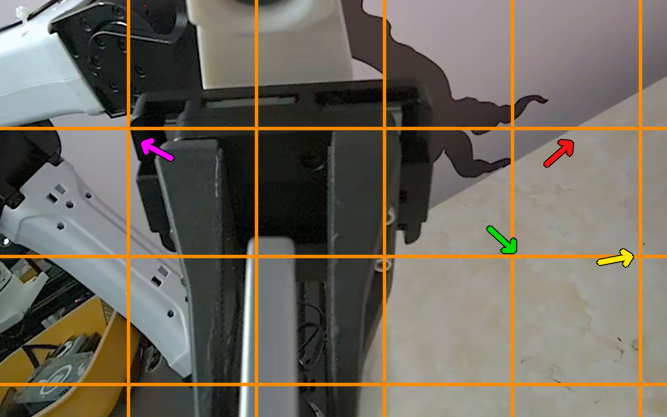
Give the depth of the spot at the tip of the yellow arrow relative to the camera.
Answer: 527 millimetres
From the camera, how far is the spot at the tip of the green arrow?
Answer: 611 millimetres
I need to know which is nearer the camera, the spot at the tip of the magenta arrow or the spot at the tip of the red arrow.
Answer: the spot at the tip of the magenta arrow
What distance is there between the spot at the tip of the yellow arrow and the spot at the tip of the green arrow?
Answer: 111 millimetres
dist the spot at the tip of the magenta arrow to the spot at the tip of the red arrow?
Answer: 599 millimetres
